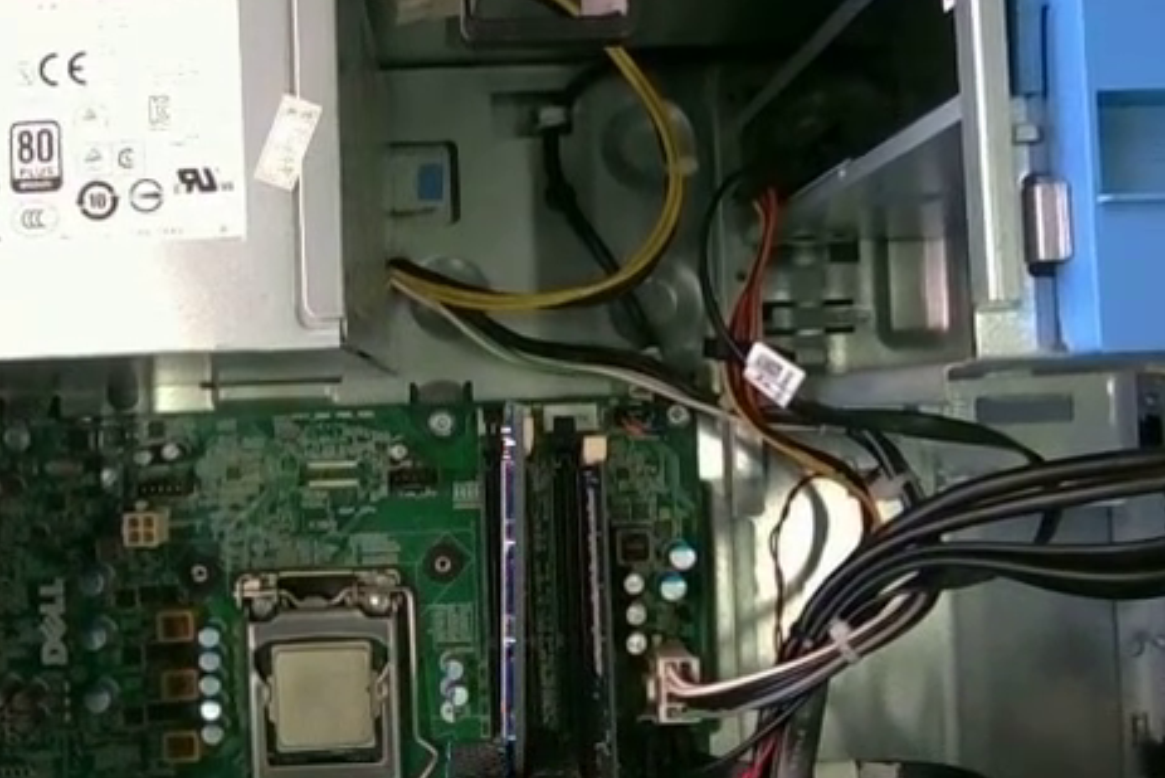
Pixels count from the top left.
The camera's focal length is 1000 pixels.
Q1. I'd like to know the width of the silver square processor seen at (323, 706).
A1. Looks like 0.030 metres.

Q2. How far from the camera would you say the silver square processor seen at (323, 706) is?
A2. Approximately 0.300 metres.

